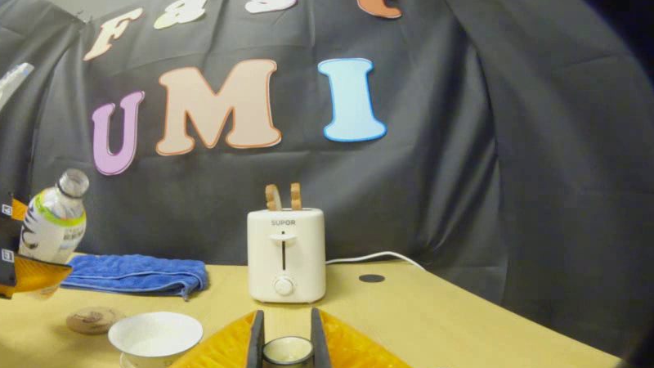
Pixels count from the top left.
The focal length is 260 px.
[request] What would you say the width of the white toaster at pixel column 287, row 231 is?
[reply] 126 mm
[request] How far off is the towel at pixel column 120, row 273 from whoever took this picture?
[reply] 434 mm
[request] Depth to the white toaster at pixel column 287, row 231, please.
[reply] 403 mm
